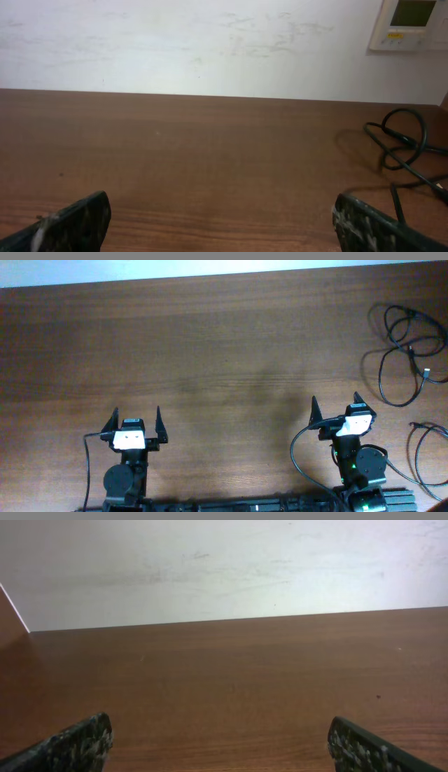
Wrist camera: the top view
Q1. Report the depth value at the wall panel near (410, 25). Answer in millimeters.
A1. 510 mm or so.

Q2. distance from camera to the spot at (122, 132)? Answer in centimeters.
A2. About 46.0 cm.

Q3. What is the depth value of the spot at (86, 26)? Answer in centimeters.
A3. The depth is 54.9 cm.

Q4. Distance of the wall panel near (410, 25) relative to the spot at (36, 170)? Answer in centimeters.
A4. I'd say 79.4 cm.

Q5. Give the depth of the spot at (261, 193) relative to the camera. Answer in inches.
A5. The spot at (261, 193) sits about 12.9 in away.

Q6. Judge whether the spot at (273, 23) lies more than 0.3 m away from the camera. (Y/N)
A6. Y

